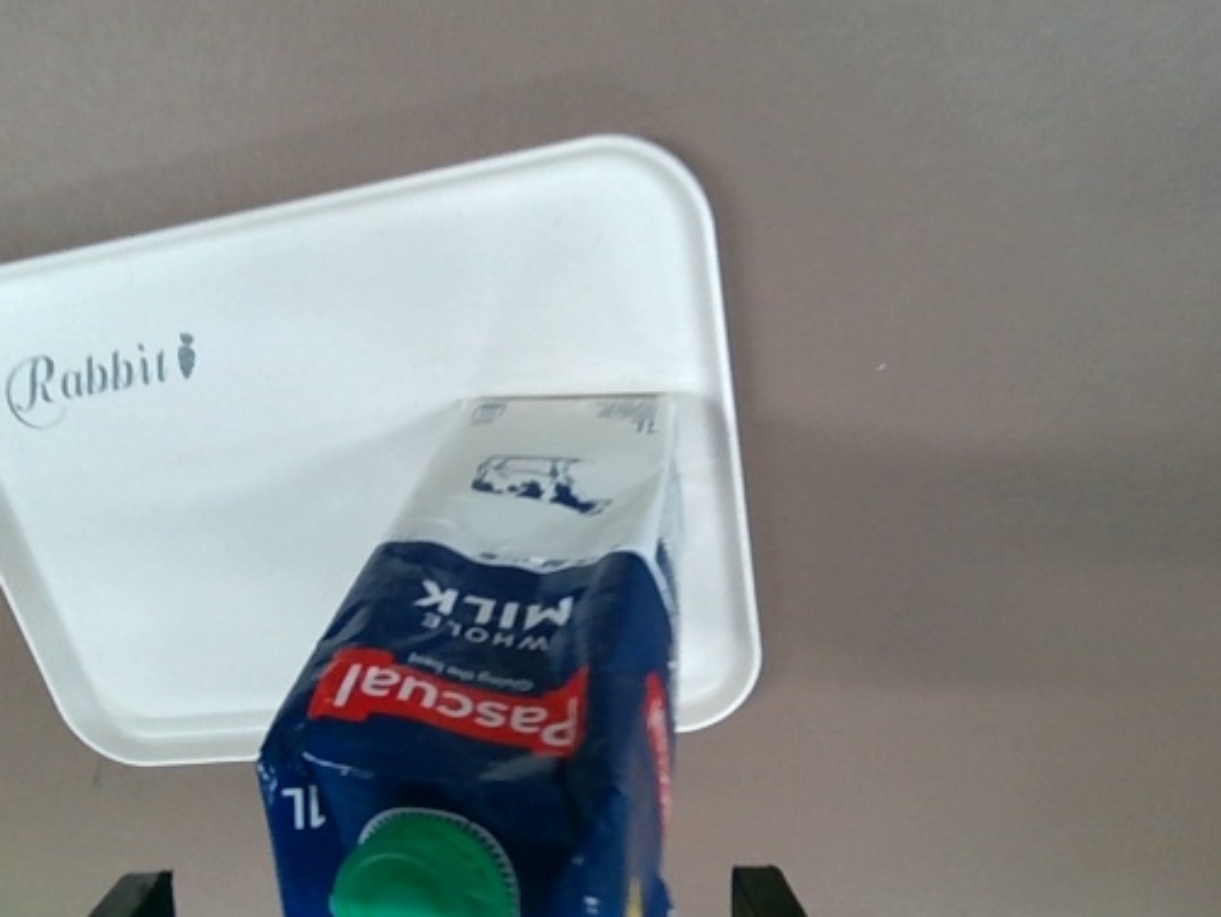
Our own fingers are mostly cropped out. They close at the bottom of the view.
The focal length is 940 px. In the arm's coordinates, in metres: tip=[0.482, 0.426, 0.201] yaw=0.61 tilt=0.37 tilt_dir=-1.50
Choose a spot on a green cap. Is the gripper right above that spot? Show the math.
Green cap: pixel (426, 913)
Where the gripper would land: (454, 883)
Gap right in the image ≈ -0.002 m
Gap up in the image ≈ 0.006 m, after correcting for the viewing angle (in raw pixels, the point is below the landing spot)
Image right, in the arm's axes = (cos(yaw), sin(yaw)) = (cos(0.61), sin(0.61)) = (0.820, 0.573)
Image up, in the arm's axes = (-sin(yaw), cos(yaw)) = (-0.573, 0.820)
Move = gap right × image right + gap up × image up = -0.002 × (0.820, 0.573) + 0.006 × (-0.573, 0.820) = (-0.005, 0.004) m
Target = tip + move = (0.482, 0.426) + (-0.005, 0.004) = (0.477, 0.430) m
Distance to move = √((-0.005)² + 0.004²) = 0.006 m
Lined up (within 0.02 m)? 0.006 < 0.02, so yes
